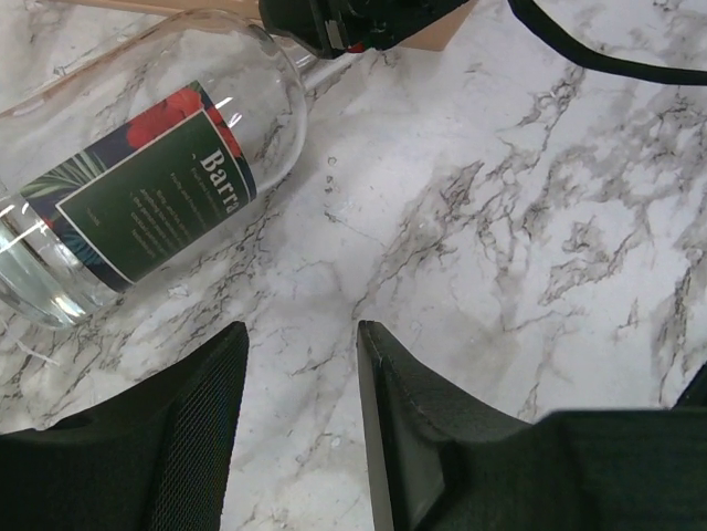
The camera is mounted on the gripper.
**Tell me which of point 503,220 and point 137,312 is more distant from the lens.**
point 503,220

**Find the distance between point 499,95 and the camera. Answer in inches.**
13.2

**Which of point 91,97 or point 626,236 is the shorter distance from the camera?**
point 91,97

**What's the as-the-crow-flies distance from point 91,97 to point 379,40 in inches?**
4.1

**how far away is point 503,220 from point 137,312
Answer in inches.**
9.2

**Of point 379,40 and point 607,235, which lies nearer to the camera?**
point 379,40

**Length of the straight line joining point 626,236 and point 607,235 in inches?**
0.6

